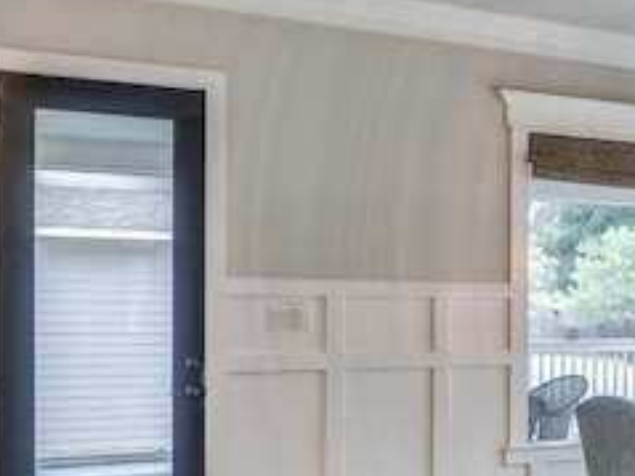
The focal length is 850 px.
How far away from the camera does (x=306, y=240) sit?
430 cm

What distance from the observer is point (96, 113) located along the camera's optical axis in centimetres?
416

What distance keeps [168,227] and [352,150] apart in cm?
95

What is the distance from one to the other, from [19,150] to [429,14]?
6.63ft

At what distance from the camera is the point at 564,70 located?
4.68 meters

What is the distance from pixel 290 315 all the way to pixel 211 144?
875mm

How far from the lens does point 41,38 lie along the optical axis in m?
4.14

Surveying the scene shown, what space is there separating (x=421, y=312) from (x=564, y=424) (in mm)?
1773

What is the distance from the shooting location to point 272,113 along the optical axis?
14.1ft

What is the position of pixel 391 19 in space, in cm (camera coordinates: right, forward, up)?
(40, 444, 109)

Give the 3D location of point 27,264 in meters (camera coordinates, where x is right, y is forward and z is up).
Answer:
(-1.21, 4.03, -0.13)

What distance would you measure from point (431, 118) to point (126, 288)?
1.72 metres

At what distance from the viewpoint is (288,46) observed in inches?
172

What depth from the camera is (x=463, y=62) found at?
4.55 metres

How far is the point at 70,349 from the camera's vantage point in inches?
159

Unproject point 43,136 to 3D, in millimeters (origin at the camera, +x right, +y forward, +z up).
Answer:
(-1145, 4109, 419)

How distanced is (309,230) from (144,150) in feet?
2.69

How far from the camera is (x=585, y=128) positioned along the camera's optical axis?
15.2ft
